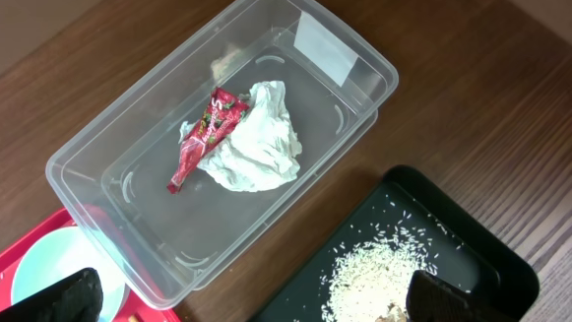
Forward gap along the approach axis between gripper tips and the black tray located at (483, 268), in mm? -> 211 millimetres
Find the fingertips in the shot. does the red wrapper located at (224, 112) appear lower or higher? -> higher
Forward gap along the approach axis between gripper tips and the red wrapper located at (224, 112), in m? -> 0.300 metres
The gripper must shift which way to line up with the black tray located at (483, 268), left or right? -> right
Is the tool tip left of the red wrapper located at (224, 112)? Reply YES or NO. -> NO
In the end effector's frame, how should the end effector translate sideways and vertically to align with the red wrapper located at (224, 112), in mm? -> left: 36 millimetres and down: 27 millimetres
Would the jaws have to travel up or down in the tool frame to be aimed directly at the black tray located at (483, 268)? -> down
